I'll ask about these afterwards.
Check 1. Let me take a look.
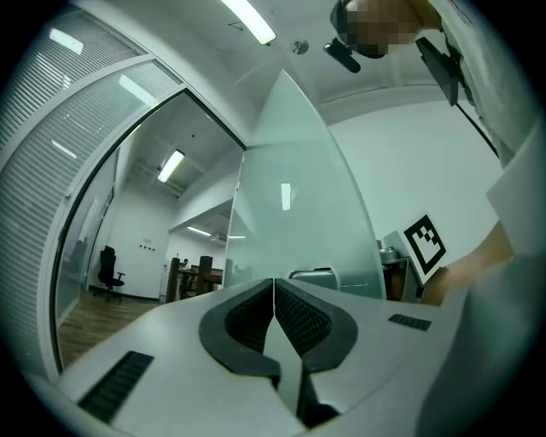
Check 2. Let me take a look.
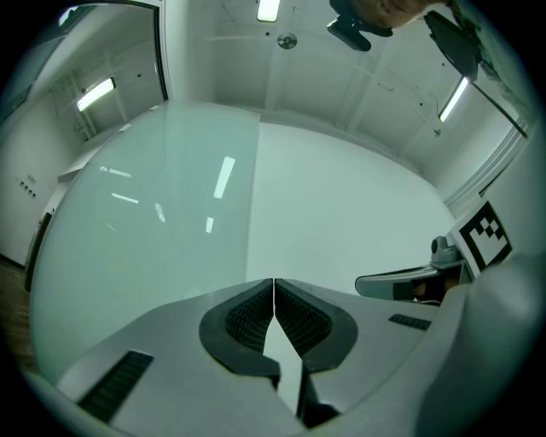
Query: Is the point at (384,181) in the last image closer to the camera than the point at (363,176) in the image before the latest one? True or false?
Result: false
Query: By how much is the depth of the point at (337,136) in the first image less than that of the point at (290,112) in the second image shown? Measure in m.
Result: 0.92 m
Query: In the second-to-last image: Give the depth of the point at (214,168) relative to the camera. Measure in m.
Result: ~2.99 m
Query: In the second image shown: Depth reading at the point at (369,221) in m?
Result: ~0.76 m
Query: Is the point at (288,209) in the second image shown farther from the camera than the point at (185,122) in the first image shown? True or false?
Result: false
